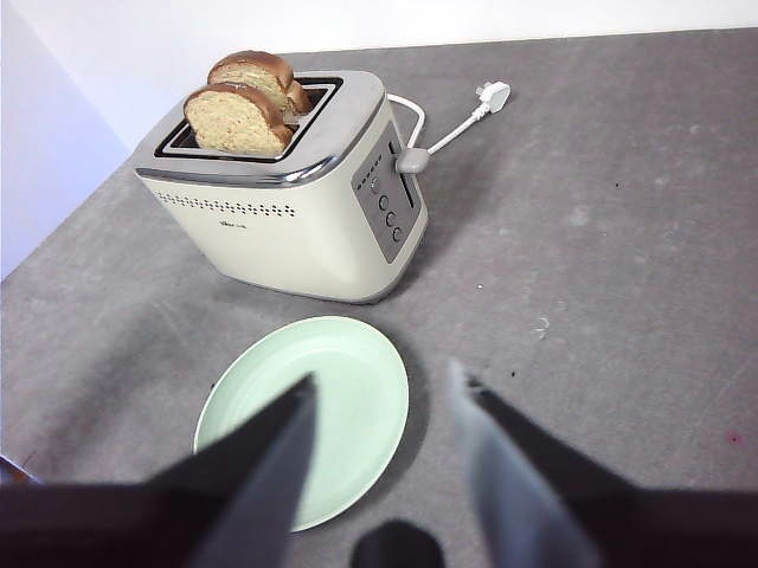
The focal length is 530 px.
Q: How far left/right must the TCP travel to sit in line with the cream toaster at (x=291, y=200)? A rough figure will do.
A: Left by 8 cm.
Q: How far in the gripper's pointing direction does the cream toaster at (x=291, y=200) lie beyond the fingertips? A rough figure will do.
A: 31 cm.
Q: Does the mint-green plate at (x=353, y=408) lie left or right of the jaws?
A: Left.
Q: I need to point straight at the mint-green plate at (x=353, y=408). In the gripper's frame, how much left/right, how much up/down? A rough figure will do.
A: Left by 3 cm; down by 20 cm.
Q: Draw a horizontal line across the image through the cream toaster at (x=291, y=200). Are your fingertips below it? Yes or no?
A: Yes.
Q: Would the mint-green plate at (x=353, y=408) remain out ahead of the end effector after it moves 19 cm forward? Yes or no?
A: Yes.
